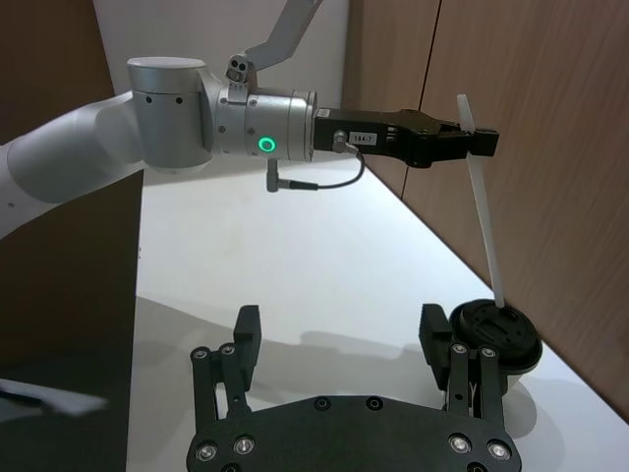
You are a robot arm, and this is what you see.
The distance of the spot at <299, 163> from the cup located at <494, 333> is about 63.9cm.
The distance of the spot at <360, 433> from the spot at <99, 368> is about 141.5cm.
The distance of the spot at <434, 426> from the spot at <80, 62> is about 97.3cm.
The distance of the spot at <50, 278> from the spot at <420, 212> is about 103.5cm.
The depth of the spot at <50, 278> is 109.4cm.
The camera sees the cup located at <494, 333> at a depth of 37.0cm.
Ranking the spot at <360, 433> and the spot at <99, 368> by depth, the farther comes out as the spot at <99, 368>.
